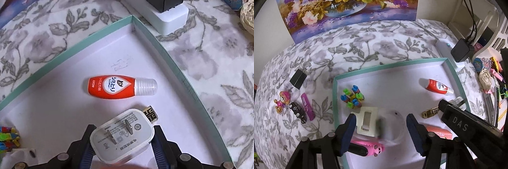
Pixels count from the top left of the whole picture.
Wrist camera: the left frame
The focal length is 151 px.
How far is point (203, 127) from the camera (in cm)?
14.2
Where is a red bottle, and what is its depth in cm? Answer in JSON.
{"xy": [119, 87], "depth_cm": 15.7}
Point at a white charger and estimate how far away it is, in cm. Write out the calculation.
Pixel: (121, 141)
Endpoints: (95, 154), (150, 121)
Size in pixels = sqrt((150 - 95)^2 + (154 - 121)^2) = 64 px
Real size: about 4.4 cm
Distance = focal length * real size / size in pixels = 151 * 4.4 / 64 = 10.4 cm
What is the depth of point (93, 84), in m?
0.163
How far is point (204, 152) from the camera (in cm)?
13.9
